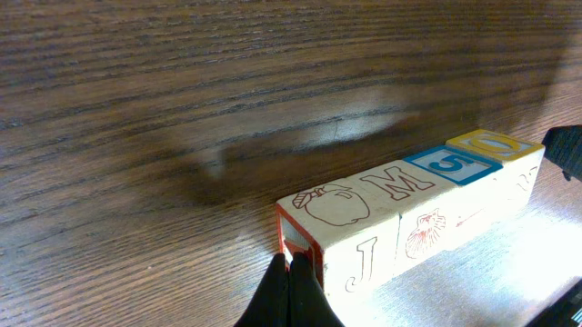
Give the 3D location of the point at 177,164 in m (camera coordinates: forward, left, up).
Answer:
(0.085, 0.033, 0.000)

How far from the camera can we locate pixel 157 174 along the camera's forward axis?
0.08m

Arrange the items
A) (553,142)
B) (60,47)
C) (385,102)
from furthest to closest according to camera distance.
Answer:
(553,142) → (385,102) → (60,47)

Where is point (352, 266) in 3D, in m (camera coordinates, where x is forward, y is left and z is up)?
(0.090, -0.019, -0.032)

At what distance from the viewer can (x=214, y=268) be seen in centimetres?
10.4

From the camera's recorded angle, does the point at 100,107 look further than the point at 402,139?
No

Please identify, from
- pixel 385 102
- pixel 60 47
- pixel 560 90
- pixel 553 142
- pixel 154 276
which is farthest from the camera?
pixel 560 90

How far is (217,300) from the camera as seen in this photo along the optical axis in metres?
0.11

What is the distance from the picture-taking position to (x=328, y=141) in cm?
10.9

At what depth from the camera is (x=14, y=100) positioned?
0.06 meters

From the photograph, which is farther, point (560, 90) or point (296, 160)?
point (560, 90)

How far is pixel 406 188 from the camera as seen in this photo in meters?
0.11

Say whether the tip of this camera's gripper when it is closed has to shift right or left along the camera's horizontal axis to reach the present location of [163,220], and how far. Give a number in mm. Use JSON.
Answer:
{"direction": "left", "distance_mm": 38}

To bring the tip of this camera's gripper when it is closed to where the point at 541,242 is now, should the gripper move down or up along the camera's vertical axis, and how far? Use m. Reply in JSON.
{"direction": "down", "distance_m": 0.041}

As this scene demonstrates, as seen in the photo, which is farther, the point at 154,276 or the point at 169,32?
the point at 154,276

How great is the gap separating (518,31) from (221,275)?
0.581ft

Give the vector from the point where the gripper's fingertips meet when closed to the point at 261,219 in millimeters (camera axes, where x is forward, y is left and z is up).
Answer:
(12, 10, 14)

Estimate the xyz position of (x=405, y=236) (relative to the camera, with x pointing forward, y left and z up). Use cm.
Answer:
(9.9, -3.8, -2.4)

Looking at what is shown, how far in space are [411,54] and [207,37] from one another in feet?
0.26

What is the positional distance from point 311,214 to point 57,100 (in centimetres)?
7.3

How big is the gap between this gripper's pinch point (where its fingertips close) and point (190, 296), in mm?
38

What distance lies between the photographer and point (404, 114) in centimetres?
12.4

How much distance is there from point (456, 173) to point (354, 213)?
5.1 centimetres

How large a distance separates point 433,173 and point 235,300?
0.09 m

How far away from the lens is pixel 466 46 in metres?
0.13

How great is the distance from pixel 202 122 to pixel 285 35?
0.116 feet

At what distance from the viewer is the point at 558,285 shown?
0.37m
